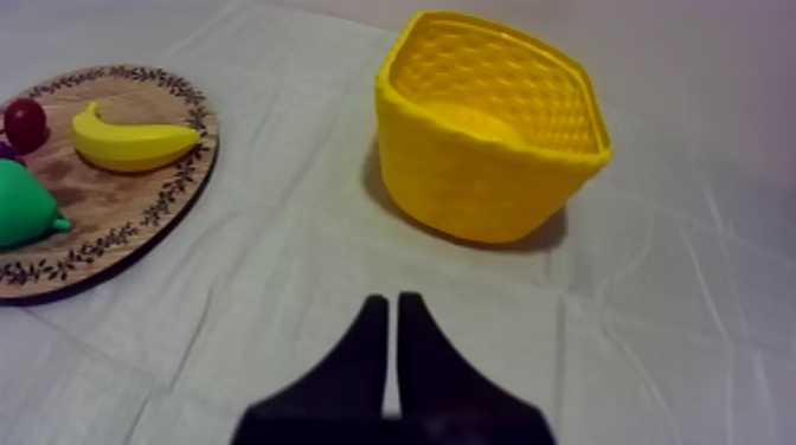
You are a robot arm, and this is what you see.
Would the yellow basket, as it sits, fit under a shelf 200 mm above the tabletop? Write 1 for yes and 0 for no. 1
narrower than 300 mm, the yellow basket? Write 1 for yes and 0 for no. 1
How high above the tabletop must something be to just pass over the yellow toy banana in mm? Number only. 36
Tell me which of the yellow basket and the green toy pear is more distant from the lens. yellow basket
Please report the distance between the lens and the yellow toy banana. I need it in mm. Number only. 305
